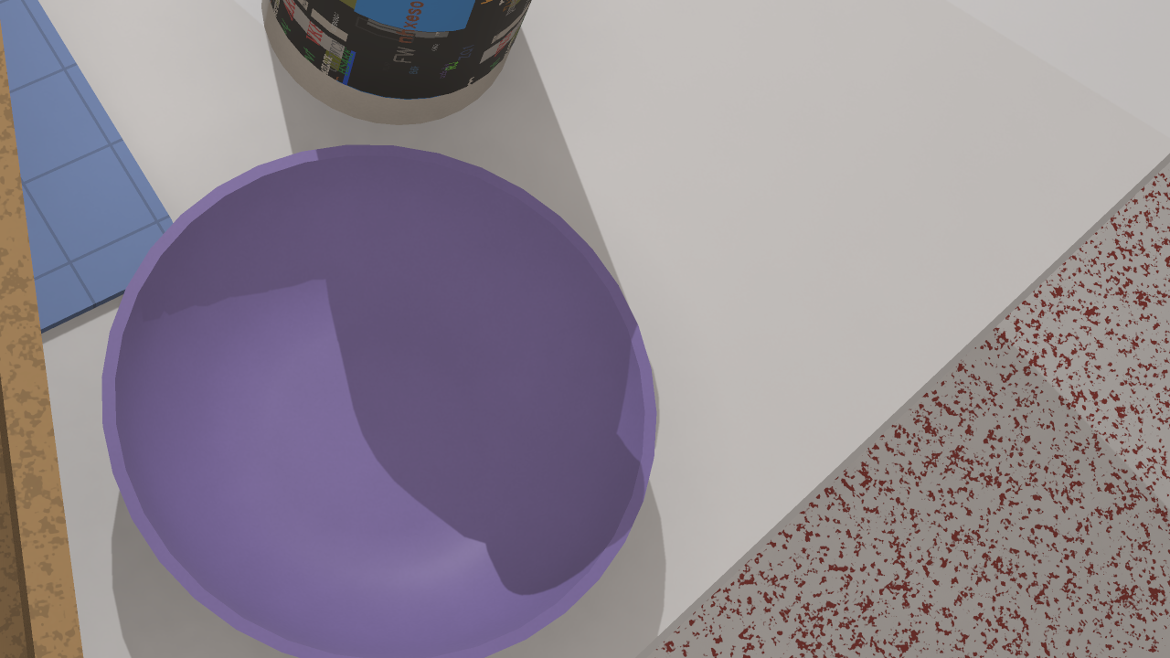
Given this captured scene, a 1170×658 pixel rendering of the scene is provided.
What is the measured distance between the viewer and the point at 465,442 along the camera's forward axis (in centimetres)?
49.4

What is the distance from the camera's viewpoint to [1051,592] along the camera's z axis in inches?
56.96

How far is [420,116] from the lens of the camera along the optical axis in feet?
1.717

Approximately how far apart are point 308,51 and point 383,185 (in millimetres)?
42

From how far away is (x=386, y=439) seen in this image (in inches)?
19.26

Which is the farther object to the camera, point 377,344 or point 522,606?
point 377,344

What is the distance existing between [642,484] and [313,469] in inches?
3.18

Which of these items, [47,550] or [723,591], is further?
[723,591]

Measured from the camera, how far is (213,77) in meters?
0.518

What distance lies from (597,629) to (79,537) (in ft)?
0.417

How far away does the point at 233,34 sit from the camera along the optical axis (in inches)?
20.62

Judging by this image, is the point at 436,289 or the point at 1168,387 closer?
the point at 436,289

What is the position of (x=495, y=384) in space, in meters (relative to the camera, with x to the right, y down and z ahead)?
(-0.023, 0.014, 0.501)

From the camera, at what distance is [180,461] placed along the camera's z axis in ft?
1.534

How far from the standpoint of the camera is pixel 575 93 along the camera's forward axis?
542mm

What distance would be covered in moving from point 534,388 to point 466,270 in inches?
1.38

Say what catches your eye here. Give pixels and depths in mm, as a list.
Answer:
- bowl [378,407]: 492 mm

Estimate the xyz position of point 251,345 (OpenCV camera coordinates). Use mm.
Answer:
(-83, 4, 489)
